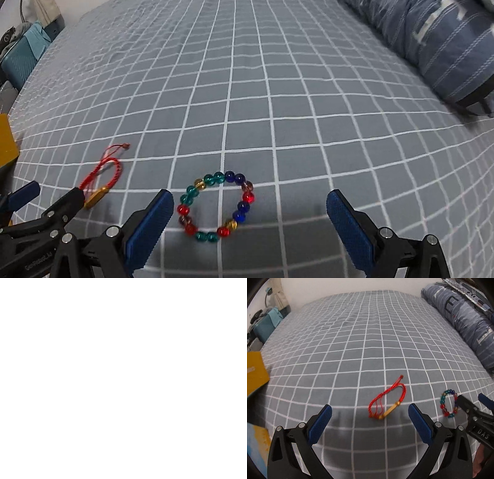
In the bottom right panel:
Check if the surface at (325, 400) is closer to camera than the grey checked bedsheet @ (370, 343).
Yes.
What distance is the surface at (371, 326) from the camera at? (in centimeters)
About 30.5 cm from the camera.
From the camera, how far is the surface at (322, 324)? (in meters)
The surface at (322, 324) sits about 0.346 m away.
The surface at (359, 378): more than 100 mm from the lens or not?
Yes.
